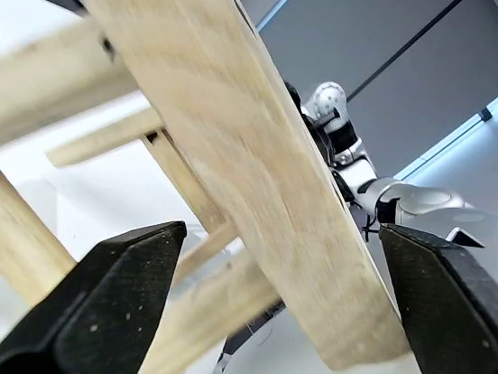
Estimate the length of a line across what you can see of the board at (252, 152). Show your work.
Physical size: about 3.4 cm
Edges: (204, 184), (301, 120)
Apparent size = sqrt((301 - 204)^2 + (184 - 120)^2) = 116 px
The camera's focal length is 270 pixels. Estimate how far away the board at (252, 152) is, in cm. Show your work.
Distance from the camera = focal length * physical size / apparent size = 270 * 3.4 / 116 = 7.9 cm
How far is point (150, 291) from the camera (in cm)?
7.7
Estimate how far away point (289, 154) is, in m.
0.078
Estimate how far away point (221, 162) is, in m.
0.078
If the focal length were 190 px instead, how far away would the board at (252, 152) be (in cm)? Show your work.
Distance from the camera = focal length * physical size / apparent size = 190 * 3.4 / 116 = 5.6 cm
